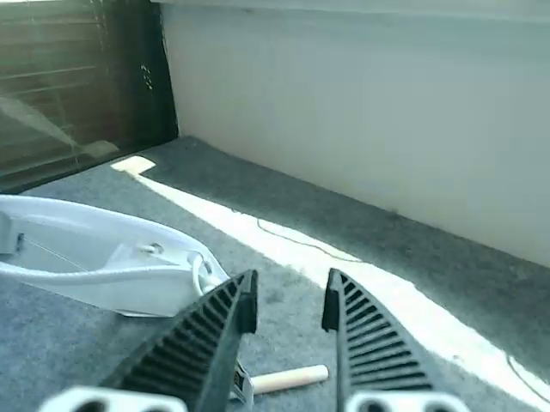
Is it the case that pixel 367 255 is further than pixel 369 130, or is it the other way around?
pixel 369 130

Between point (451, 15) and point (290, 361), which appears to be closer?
point (290, 361)

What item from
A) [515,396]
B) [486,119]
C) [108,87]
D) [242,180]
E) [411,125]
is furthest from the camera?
[108,87]

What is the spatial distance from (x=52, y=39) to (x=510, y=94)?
62.7 centimetres

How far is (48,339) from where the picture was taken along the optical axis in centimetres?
34.8

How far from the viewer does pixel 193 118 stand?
740 mm

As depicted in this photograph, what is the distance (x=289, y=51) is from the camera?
0.527 metres

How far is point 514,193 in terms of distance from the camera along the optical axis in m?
0.408

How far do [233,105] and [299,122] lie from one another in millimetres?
143

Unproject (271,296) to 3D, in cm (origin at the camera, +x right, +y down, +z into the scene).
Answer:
(-1.4, 9.0, 38.7)

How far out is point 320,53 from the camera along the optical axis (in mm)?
495

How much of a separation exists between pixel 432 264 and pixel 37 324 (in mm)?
400

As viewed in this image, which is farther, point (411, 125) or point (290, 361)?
point (411, 125)

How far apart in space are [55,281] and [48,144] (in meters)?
0.517

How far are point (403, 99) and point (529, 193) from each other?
165 mm

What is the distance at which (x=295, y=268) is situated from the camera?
423 millimetres

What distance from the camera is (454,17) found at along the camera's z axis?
0.360 meters

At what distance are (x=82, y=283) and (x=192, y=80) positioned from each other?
554mm

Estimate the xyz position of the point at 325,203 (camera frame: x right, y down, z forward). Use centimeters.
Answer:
(5.6, -0.4, 53.5)

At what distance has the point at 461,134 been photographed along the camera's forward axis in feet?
1.372

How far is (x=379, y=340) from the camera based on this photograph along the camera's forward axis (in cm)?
9.4

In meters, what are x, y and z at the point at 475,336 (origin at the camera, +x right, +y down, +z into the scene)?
(0.167, 0.114, 0.341)

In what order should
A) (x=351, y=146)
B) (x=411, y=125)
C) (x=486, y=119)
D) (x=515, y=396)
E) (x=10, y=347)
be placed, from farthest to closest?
1. (x=351, y=146)
2. (x=411, y=125)
3. (x=486, y=119)
4. (x=10, y=347)
5. (x=515, y=396)
